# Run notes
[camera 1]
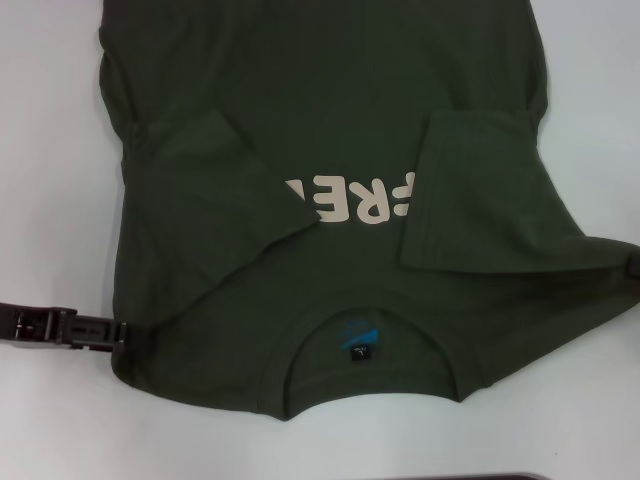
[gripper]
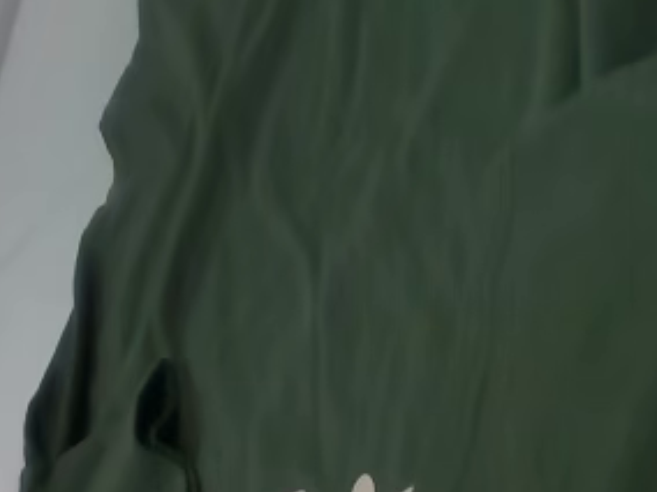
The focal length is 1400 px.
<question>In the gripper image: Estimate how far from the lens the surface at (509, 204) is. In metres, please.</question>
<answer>0.39 meters.</answer>
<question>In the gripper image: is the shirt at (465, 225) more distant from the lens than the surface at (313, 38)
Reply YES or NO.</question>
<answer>NO.</answer>
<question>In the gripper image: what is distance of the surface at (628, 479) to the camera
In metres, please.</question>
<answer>0.30 meters.</answer>
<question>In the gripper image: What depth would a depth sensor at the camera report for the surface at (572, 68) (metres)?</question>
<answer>0.39 meters.</answer>
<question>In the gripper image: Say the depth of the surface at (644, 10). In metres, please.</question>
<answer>0.37 meters.</answer>
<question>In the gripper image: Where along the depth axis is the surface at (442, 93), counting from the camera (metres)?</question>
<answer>0.46 meters.</answer>
